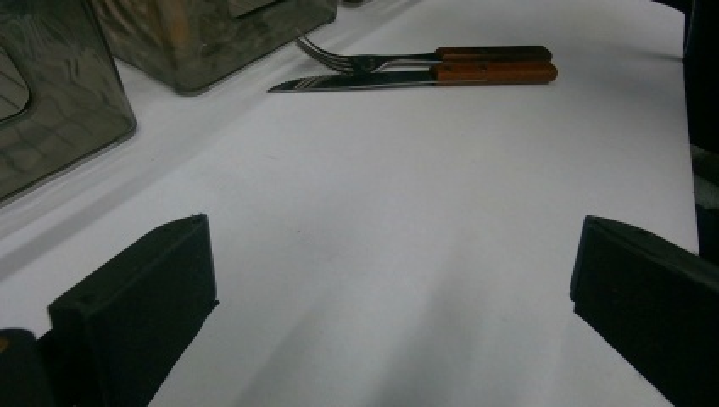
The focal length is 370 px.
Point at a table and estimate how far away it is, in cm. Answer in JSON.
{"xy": [382, 170], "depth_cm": 18.9}
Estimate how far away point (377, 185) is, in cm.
18.1
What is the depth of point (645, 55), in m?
0.342
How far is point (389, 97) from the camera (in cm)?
23.1
